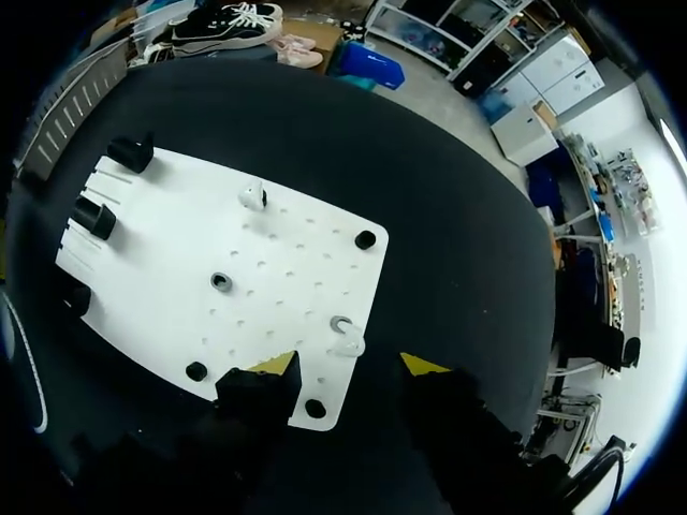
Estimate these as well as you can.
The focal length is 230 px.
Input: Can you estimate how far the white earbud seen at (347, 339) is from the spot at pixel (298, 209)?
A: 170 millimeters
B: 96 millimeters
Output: B
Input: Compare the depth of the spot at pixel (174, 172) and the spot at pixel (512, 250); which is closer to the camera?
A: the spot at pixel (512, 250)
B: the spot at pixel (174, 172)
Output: B
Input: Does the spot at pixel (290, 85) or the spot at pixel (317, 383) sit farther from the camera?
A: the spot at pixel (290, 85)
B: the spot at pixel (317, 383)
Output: A
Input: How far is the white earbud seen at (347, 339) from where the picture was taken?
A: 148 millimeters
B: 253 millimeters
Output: A
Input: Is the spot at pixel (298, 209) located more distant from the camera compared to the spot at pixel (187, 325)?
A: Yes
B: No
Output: A
